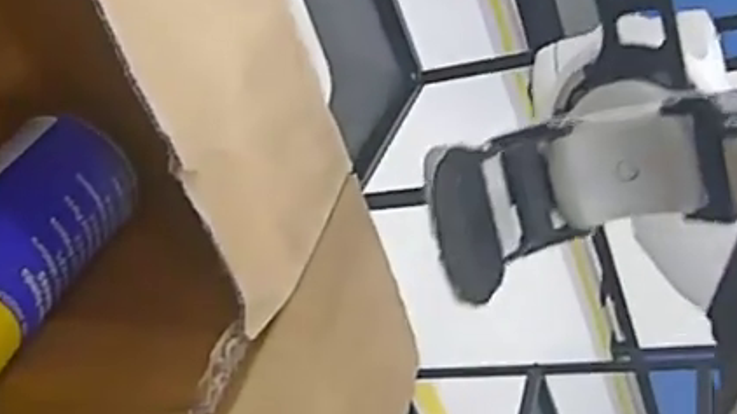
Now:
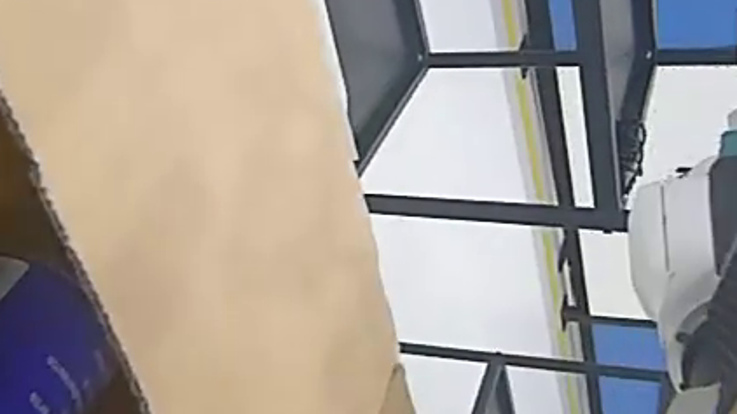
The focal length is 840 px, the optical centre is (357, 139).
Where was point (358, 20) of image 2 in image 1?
[348, 42]
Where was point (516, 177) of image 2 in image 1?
hidden
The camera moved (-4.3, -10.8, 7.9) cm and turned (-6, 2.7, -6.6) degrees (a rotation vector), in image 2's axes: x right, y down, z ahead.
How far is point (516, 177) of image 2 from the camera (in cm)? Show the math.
In image 1: hidden, so can't triangulate
Depth ≈ 332.8 cm
